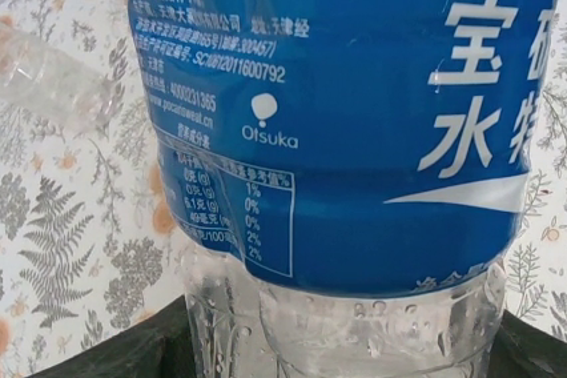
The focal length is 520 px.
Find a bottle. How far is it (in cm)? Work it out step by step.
Pixel: (4, 60)
Endpoints: (1, 97), (29, 35)
Span in the image = sqrt((29 - 1)**2 + (97 - 35)**2) = 68 px
True span ~ 5.9 cm
Distance from the camera = focal length * true span / span in the image = 520 * 5.9 / 68 = 45.1 cm
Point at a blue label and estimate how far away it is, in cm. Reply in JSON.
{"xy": [342, 64], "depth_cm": 5.6}
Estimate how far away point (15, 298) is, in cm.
52.4
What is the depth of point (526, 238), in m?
0.36
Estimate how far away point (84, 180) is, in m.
0.52
